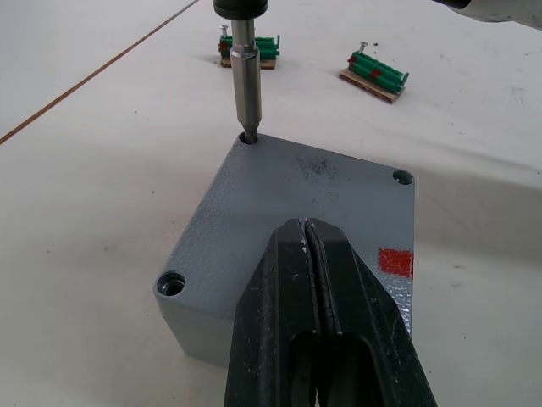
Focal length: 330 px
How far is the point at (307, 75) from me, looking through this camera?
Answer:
Roughly 10.5 in.
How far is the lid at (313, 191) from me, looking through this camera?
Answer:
Roughly 4.7 in.
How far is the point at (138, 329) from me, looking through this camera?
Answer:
Roughly 5.4 in.
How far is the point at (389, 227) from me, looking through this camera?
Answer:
Roughly 4.5 in.
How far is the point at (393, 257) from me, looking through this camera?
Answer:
Roughly 4.2 in.
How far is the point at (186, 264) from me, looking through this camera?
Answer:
Roughly 3.8 in.
